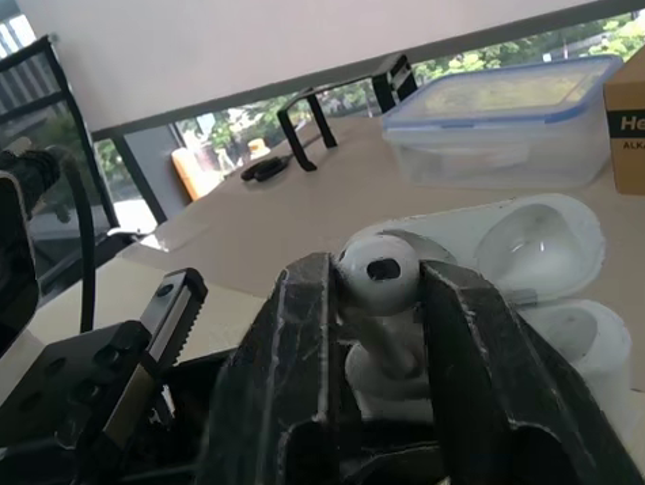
I'm trying to figure out if the spot at (527, 185) or the earbud at pixel (379, 271) is closer to the camera. Which? Return JSON. -> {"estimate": "earbud at pixel (379, 271)"}
Tell me whether the spot at (507, 178) is closer to the camera than the spot at (441, 364). Return JSON. -> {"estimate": false}
Quick one: depth of the spot at (436, 14)? I need it in meters. Return JSON. -> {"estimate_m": 0.817}
